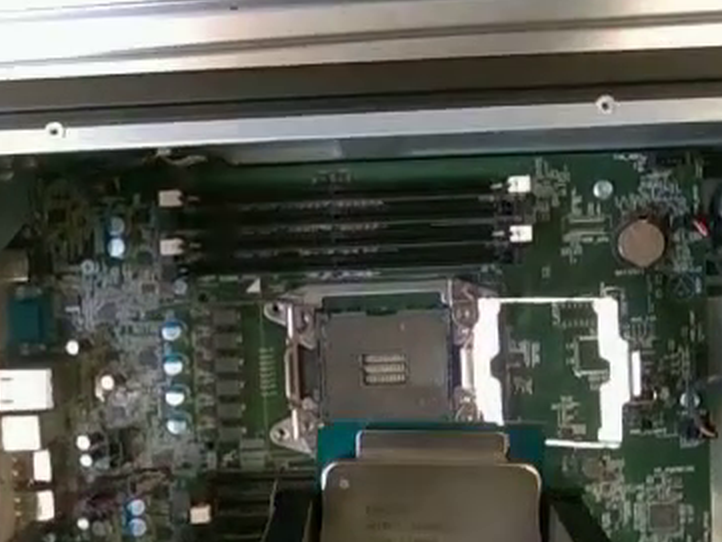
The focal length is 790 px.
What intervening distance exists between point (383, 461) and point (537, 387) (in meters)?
0.211

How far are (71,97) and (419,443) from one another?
12.2 cm

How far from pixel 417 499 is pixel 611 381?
0.610 ft

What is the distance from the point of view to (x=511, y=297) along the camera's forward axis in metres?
0.349

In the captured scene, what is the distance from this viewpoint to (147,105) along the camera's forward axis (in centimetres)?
19.9

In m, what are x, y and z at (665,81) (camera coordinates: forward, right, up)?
(0.196, 0.076, 0.047)

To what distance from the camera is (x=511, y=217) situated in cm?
34.0

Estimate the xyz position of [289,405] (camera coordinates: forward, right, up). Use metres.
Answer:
(0.351, -0.032, -0.059)

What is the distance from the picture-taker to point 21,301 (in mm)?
345

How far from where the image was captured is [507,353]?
351mm

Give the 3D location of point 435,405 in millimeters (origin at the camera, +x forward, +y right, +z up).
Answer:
(349, 33, -59)

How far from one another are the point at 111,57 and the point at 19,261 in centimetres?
16.3

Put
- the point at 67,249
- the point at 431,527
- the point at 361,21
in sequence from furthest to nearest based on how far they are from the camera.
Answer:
the point at 67,249
the point at 361,21
the point at 431,527

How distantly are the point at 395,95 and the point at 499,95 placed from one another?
2.6 centimetres

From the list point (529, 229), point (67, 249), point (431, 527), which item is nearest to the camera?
point (431, 527)

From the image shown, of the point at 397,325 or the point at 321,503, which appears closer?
the point at 321,503

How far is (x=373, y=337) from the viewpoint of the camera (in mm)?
350

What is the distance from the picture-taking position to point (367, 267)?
349mm

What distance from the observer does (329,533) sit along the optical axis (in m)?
0.156

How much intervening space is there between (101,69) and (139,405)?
19.4cm

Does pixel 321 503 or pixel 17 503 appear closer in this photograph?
pixel 321 503

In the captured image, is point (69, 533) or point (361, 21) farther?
point (69, 533)

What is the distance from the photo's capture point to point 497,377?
13.51 inches
